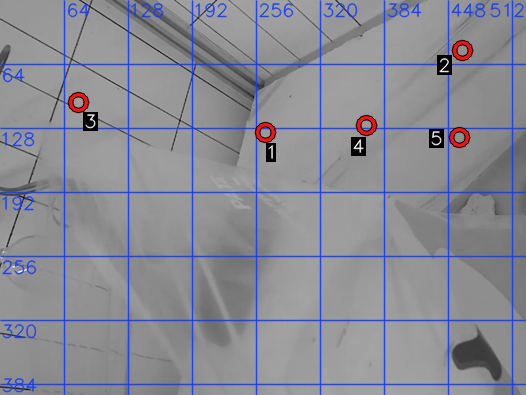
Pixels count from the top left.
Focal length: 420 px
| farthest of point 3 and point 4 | point 3 |
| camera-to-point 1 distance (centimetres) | 67.9 |
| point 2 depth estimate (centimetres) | 40.3 |
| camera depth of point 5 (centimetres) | 36.5 |
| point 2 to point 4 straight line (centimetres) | 12.1 |
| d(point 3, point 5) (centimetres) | 51.6 |
